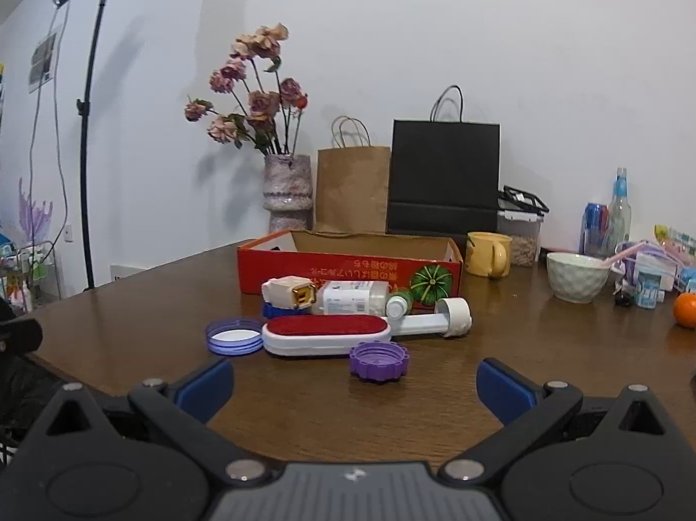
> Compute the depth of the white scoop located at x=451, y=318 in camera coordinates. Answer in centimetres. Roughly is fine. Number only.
40
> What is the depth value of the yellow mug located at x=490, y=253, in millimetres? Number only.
680
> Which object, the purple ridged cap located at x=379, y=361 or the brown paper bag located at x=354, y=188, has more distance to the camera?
brown paper bag
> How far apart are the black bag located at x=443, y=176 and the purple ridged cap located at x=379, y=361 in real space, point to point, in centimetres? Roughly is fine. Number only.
59
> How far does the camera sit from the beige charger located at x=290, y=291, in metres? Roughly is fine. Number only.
0.42
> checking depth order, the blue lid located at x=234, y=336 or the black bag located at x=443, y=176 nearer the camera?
blue lid
